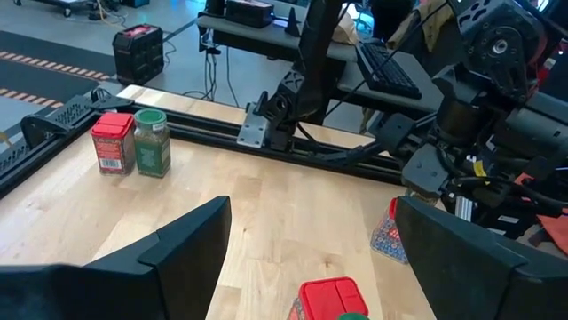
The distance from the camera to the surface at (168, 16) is 3870 mm.
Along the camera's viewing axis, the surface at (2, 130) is 1637 mm out.
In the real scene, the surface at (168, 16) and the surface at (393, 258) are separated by 4404 mm, point to point.
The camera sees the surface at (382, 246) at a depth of 448 mm.
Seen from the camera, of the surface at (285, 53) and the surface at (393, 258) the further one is the surface at (285, 53).
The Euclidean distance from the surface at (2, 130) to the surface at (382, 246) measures 2167 mm.
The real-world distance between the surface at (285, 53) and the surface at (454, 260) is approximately 811 mm.
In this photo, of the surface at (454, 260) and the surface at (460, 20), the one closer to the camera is the surface at (454, 260).
